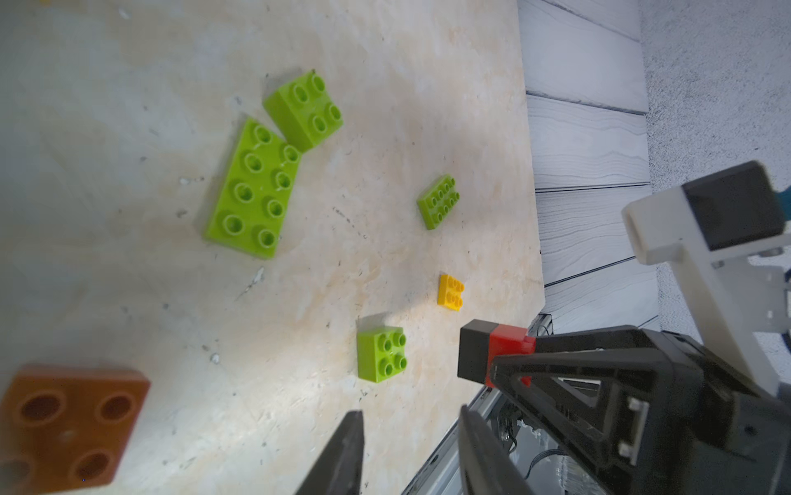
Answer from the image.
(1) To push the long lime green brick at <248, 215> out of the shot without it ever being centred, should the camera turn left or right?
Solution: Right
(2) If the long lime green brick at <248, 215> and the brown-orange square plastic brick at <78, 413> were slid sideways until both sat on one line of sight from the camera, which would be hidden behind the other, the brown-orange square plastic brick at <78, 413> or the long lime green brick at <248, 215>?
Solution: The long lime green brick
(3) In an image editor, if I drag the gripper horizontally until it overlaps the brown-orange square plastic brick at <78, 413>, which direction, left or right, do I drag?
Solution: Left
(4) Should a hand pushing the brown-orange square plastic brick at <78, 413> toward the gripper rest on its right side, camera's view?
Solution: No
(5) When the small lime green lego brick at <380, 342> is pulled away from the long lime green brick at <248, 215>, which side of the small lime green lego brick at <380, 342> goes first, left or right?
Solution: Right
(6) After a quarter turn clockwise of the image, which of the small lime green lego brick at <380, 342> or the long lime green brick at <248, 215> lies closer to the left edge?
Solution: The small lime green lego brick
